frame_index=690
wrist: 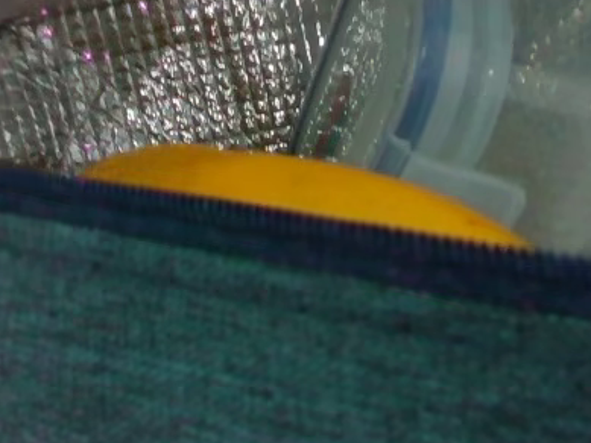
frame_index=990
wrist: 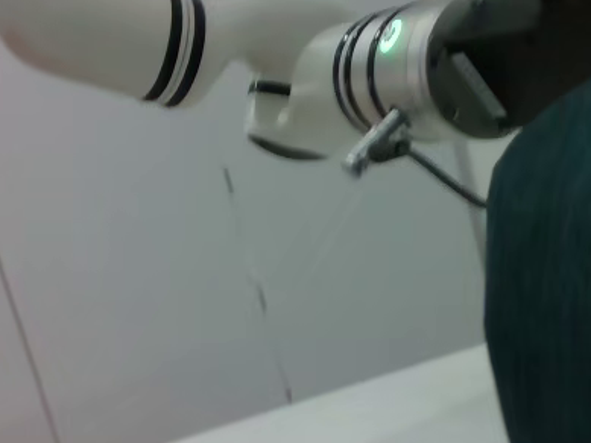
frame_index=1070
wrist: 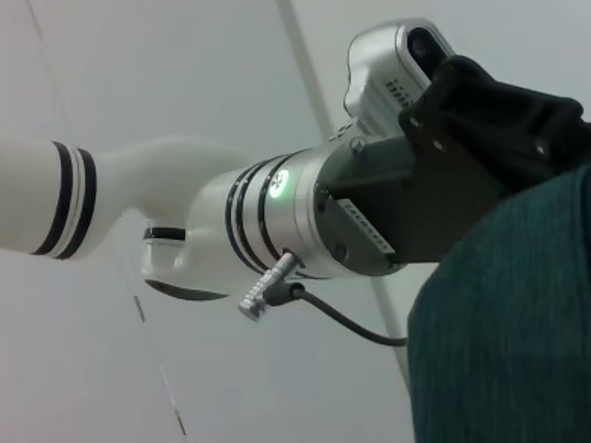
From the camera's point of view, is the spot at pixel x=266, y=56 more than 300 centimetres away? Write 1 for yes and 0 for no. 0
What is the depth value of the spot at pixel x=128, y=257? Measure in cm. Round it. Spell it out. One hundred thirty-nine centimetres.
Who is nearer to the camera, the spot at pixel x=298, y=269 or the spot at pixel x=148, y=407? The spot at pixel x=298, y=269.
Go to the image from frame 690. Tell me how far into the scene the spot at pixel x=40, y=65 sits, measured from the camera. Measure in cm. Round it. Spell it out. Twenty-eight centimetres.
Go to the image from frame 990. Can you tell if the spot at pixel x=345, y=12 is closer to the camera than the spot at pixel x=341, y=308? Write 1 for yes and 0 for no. 1
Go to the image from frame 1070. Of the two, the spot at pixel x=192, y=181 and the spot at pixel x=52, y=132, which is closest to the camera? The spot at pixel x=192, y=181.
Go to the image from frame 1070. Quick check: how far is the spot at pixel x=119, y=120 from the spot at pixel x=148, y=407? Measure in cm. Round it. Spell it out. Forty-two centimetres.
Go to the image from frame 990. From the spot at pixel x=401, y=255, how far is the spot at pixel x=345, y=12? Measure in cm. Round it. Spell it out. Ninety-seven centimetres.
